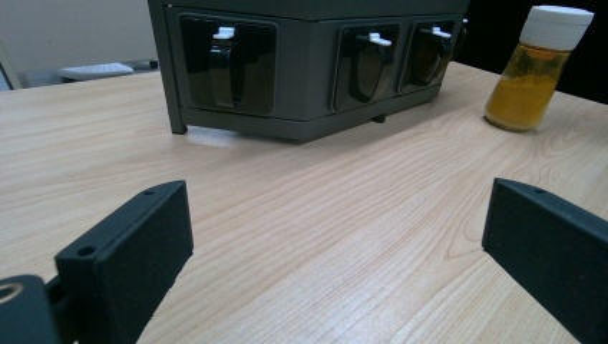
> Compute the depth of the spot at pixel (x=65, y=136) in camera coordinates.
About 32.6 cm from the camera.
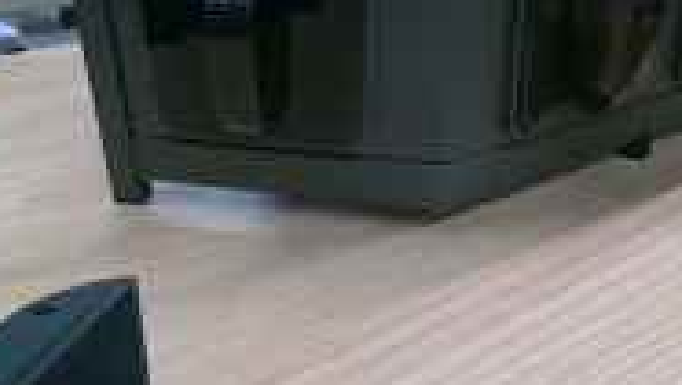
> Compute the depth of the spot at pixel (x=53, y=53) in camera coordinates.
About 54.4 cm from the camera.
